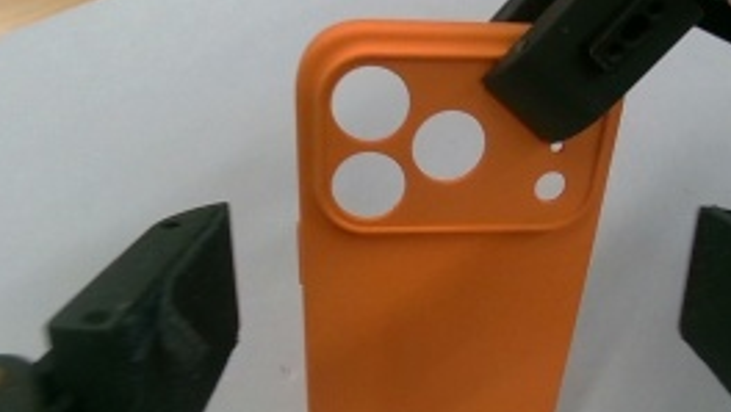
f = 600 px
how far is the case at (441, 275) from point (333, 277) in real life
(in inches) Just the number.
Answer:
1.1
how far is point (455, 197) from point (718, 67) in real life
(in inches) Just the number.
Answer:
14.5
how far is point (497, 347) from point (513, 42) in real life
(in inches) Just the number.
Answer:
3.1
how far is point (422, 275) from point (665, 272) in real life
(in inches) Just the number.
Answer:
7.5
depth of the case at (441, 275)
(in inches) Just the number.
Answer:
5.9
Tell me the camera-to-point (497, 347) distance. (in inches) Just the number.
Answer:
6.3
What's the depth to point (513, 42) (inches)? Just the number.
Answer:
5.0
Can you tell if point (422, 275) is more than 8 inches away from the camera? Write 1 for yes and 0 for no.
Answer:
0
